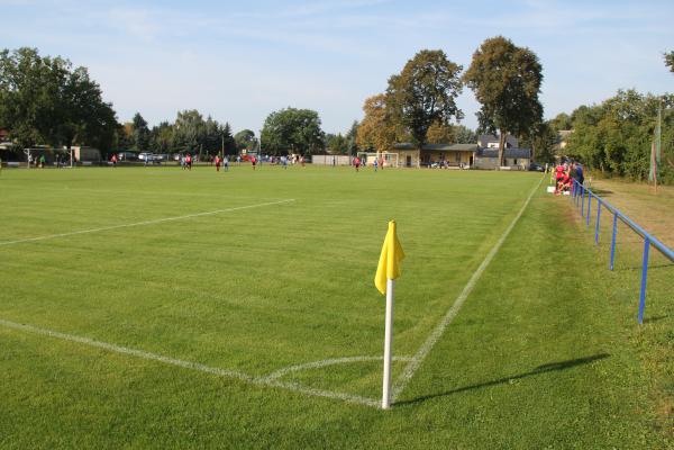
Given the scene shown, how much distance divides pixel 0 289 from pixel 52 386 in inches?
153

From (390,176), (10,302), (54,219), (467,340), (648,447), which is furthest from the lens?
(390,176)

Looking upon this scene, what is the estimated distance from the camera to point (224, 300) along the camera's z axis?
7.38m

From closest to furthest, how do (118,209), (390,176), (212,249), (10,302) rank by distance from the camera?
1. (10,302)
2. (212,249)
3. (118,209)
4. (390,176)

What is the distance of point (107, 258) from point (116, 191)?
17305mm

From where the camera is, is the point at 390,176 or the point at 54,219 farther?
the point at 390,176

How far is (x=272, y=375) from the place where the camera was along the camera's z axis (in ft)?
16.3

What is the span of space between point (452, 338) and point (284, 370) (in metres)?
2.03

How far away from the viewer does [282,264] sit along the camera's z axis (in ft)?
31.7

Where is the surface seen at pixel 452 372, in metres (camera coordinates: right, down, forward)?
(1.07, 1.38, 5.07)

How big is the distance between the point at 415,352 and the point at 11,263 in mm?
7506

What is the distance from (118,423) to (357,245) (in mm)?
8051

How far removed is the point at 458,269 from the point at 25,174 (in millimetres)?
43207

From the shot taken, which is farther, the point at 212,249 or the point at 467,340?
the point at 212,249

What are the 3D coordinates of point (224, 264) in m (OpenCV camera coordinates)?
(-2.00, 0.71, 9.61)

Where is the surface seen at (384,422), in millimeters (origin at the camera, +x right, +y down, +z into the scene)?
(365, 1507, 4152)

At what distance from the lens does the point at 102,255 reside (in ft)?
33.4

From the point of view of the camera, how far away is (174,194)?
25250mm

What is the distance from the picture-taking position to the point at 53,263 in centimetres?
942

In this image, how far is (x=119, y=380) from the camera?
4.81m

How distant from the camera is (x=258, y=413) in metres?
4.26

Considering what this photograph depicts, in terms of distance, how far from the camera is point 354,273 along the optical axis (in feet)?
30.0

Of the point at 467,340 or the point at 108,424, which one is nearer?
the point at 108,424
